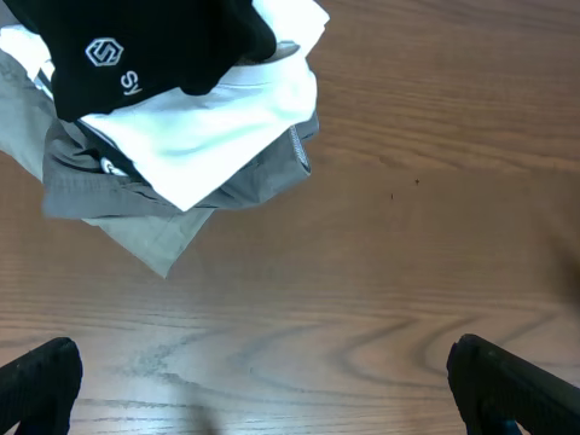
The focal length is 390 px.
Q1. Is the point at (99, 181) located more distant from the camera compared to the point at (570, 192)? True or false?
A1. False.

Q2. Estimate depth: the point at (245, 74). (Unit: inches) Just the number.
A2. 12.5

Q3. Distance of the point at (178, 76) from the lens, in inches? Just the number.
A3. 10.7

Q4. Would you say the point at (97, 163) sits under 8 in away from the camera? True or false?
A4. False.

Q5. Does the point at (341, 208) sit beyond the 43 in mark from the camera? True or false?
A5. False.

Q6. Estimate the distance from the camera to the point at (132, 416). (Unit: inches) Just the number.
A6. 15.2

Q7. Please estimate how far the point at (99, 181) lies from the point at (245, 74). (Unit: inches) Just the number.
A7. 6.2

